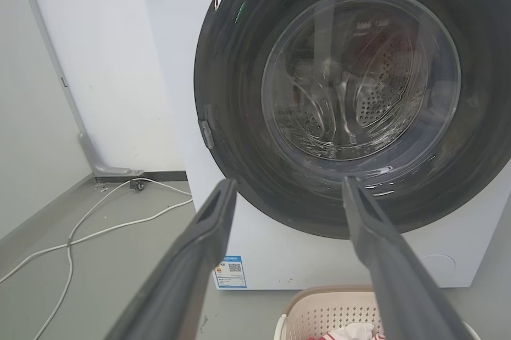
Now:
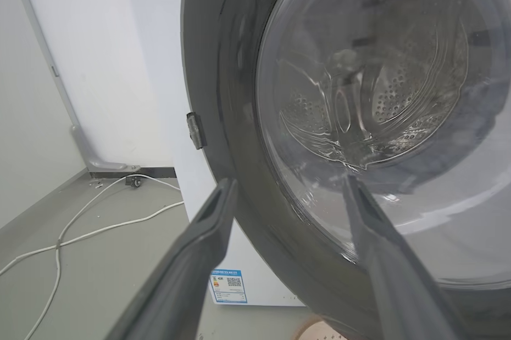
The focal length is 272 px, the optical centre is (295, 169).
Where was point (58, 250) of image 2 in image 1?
[69, 248]
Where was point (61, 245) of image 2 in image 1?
[71, 244]
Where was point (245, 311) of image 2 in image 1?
[245, 296]
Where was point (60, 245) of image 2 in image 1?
[70, 244]
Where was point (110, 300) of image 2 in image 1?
[121, 291]
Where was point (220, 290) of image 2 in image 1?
[222, 276]
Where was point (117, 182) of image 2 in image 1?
[122, 186]
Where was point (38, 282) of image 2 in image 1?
[51, 277]
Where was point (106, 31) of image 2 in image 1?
[113, 45]
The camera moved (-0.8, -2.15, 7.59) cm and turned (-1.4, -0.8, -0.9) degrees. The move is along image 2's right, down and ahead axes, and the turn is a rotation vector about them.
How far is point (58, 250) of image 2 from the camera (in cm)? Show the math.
In image 1: (69, 248)
Lens distortion: too large to triangulate
Depth by eye: about 80.2 cm
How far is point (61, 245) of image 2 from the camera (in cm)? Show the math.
In image 1: (71, 244)
Lens distortion: too large to triangulate
Depth by eye: about 81.8 cm
